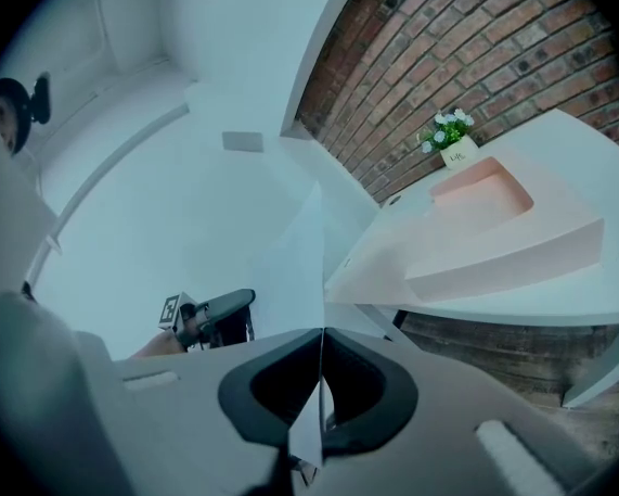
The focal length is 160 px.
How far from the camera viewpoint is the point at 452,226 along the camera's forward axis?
255mm

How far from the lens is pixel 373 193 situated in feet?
2.736

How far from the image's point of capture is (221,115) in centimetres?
66.8

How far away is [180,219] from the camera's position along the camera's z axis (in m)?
0.699

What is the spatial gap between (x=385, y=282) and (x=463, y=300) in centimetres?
16.6

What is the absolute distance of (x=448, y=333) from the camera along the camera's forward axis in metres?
0.655

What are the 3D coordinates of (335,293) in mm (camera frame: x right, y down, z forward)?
(73, 130, 454)

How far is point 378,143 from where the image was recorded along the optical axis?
1.994ft

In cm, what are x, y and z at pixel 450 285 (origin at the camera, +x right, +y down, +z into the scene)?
(16.9, 4.6, 15.5)

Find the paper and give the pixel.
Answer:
[301, 267]

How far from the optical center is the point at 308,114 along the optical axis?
0.717 metres

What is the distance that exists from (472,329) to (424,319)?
0.316 m

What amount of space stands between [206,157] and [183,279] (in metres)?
0.641

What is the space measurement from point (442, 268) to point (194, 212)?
936 mm

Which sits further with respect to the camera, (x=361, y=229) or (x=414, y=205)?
(x=361, y=229)

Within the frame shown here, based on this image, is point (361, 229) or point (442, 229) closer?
point (442, 229)

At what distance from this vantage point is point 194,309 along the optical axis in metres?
0.237

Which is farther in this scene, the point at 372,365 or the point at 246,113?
the point at 246,113
